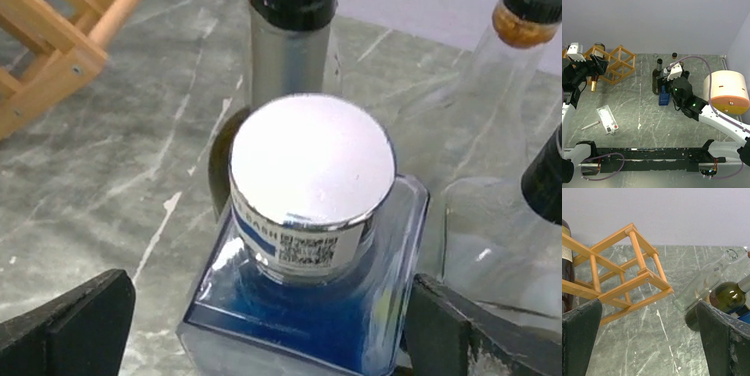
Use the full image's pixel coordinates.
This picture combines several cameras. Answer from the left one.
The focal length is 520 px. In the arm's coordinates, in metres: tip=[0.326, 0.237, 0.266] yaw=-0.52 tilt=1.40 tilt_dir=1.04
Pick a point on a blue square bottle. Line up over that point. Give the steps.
Blue square bottle: pixel (309, 295)
Spot straight below the gripper: (266, 286)
Error right in the image ≈ 0.010 m
Error up in the image ≈ -0.008 m
Image right, in the arm's axes = (cos(yaw), sin(yaw)) = (cos(-0.52), sin(-0.52)) = (0.868, -0.497)
Image up, in the arm's axes = (-sin(yaw), cos(yaw)) = (0.497, 0.868)
Move = error right × image right + error up × image up = 0.010 × (0.868, -0.497) + (-0.008) × (0.497, 0.868) = (0.005, -0.012) m
Goal = tip + move = (0.326, 0.237) + (0.005, -0.012) = (0.331, 0.225) m
Length of the move = √(0.005² + (-0.012)²) = 0.013 m
Lined up before moving (within 0.02 m)? 0.013 < 0.02, so yes
